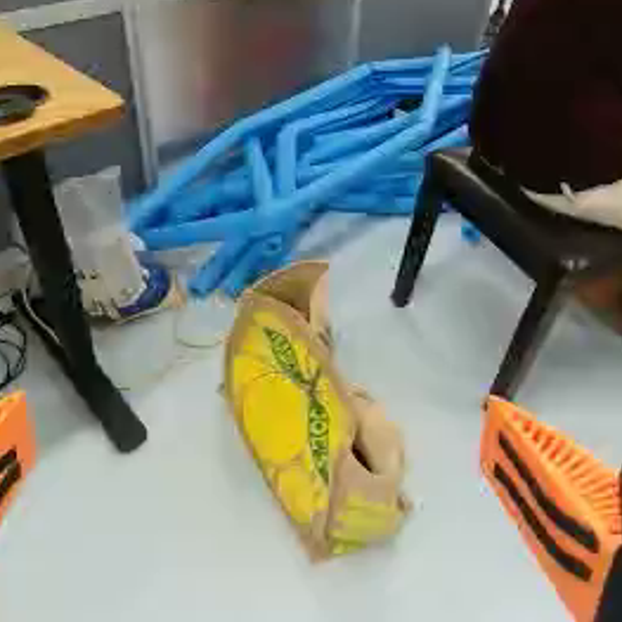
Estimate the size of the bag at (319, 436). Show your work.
Physical size ≈ 50.3 cm
Edge pixels: (255, 284), (367, 547)
Size in the image = √((367 − 255)² + (547 − 284)²) = 286 px
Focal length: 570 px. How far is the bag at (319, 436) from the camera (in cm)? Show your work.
Distance from the camera = focal length × physical size / size in the image = 570 × 50.3 / 286 = 100.2 cm
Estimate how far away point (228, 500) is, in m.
1.085
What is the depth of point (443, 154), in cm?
122.1
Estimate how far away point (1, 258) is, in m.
1.454
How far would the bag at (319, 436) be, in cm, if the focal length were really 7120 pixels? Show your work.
Distance from the camera = focal length × physical size / size in the image = 7120 × 50.3 / 286 = 1252.2 cm
